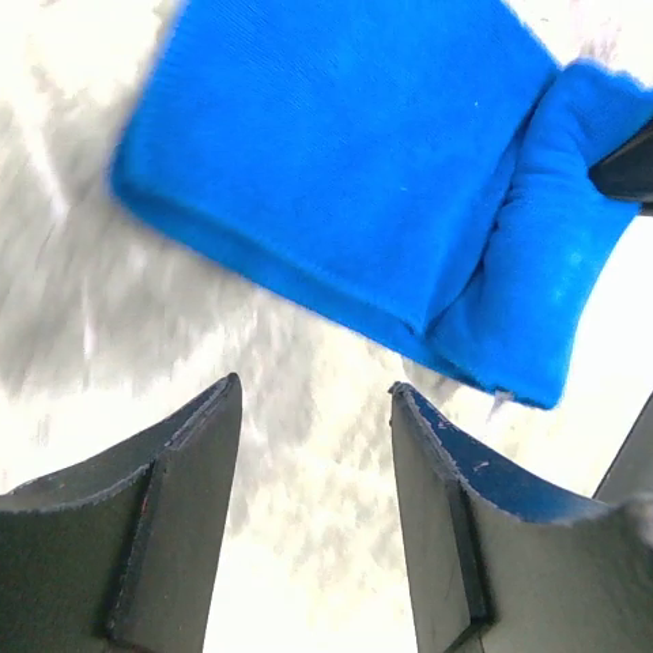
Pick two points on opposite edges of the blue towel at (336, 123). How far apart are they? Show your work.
True size ≈ 19.1 cm
Edges: (167, 43), (608, 252)
Size in the image = √((608 − 167)² + (252 − 43)²) = 488 px
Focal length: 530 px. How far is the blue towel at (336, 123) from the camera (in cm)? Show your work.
Depth = focal length × true size ÷ size in the image = 530 × 19.1 ÷ 488 = 20.7 cm
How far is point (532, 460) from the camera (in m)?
0.323
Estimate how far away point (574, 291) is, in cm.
22.4
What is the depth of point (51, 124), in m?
0.160
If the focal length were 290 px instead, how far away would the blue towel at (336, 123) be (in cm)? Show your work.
Depth = focal length × true size ÷ size in the image = 290 × 19.1 ÷ 488 = 11.4 cm
